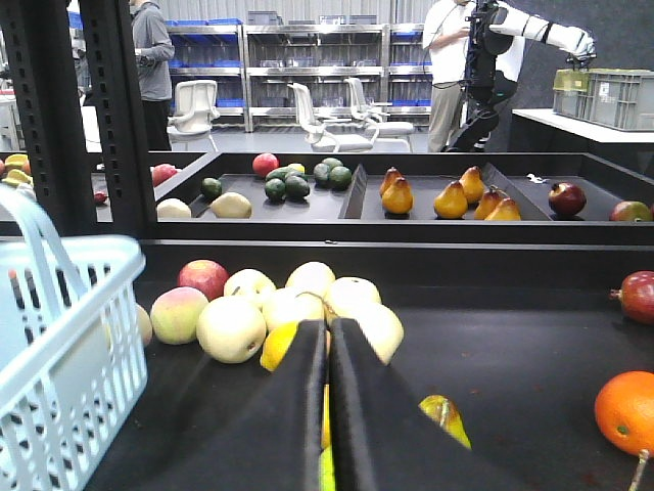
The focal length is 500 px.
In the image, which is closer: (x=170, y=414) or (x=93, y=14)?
(x=170, y=414)

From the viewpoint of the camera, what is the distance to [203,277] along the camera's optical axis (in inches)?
29.61

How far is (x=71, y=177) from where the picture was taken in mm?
908

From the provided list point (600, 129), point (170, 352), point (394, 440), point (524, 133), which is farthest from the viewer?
point (524, 133)

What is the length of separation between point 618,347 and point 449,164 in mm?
997

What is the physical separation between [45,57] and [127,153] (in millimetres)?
199

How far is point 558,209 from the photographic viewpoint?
117.7 cm

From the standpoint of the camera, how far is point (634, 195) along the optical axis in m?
1.26

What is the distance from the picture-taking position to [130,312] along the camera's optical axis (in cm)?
48.9

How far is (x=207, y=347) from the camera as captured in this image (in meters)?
0.62

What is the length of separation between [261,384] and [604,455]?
0.36m

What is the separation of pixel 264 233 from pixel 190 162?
0.80 meters

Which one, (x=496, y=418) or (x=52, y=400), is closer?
(x=52, y=400)

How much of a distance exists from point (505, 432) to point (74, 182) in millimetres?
800

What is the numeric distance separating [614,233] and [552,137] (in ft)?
6.83

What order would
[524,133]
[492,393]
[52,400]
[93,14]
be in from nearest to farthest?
1. [52,400]
2. [492,393]
3. [93,14]
4. [524,133]

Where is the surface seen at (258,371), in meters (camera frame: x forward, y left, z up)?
(0.628, 0.082, -0.175)

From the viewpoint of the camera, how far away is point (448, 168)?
1600mm

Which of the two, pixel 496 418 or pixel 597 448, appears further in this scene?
pixel 496 418

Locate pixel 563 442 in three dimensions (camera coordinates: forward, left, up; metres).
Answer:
(0.506, -0.237, -0.210)

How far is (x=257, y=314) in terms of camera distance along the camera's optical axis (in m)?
0.64

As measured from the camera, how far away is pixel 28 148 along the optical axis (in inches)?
33.41

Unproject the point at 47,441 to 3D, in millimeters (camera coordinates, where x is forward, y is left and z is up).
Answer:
(372, 201, -154)
